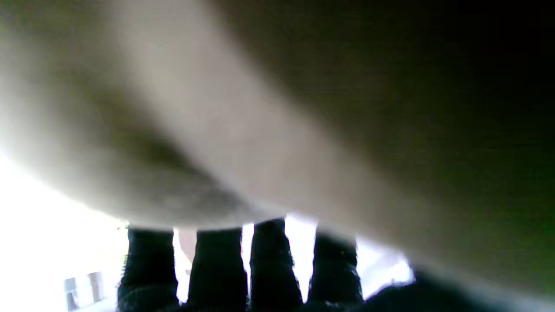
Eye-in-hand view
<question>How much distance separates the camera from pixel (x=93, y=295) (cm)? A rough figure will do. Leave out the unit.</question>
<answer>42</answer>
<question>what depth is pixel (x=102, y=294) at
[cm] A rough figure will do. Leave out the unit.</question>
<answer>43</answer>
